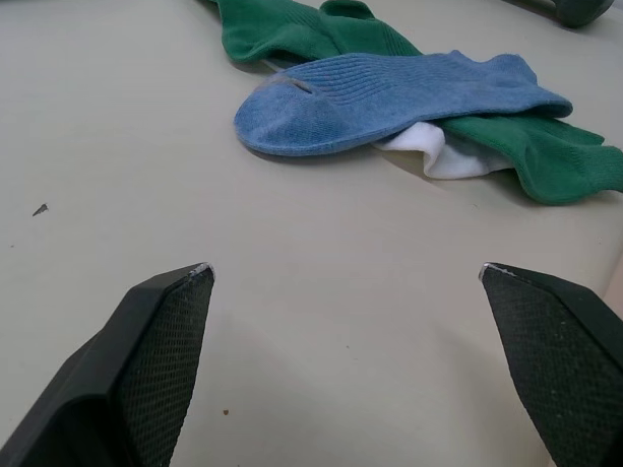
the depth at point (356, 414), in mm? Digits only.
116
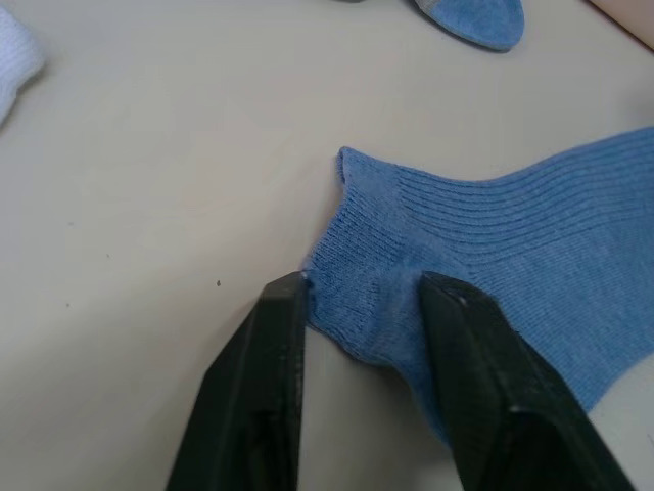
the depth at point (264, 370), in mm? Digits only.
64
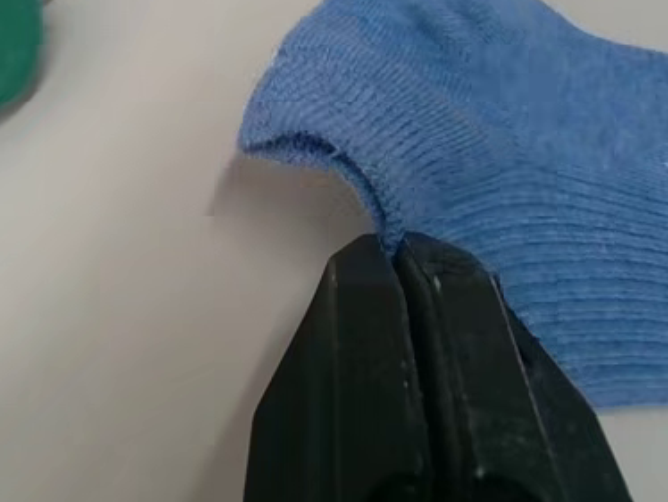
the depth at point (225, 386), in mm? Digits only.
110
